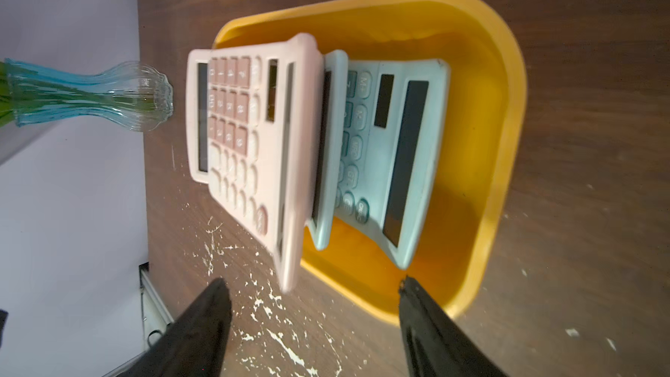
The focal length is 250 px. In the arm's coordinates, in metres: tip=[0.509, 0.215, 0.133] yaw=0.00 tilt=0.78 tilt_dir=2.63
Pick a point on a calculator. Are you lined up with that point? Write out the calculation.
Calculator: pixel (395, 101)
Going straight down, the gripper lands at: (395, 231)
Gap right in the picture ≈ -0.006 m
Gap up in the picture ≈ 0.073 m
Picture right, in the arm's axes = (cos(yaw), sin(yaw)) = (cos(0.00), sin(0.00)) = (1.000, 0.000)
Picture up, in the arm's axes = (-sin(yaw), cos(yaw)) = (0.000, 1.000)
Move = gap right × picture right + gap up × picture up = -0.006 × (1.000, 0.000) + 0.073 × (0.000, 1.000) = (-0.006, 0.073) m
New position = tip + move = (0.509, 0.215) + (-0.006, 0.073) = (0.503, 0.288) m
Length of the move = √((-0.006)² + 0.073²) = 0.073 m
Lined up (within 0.02 m)? 0.073 ≥ 0.02, so no
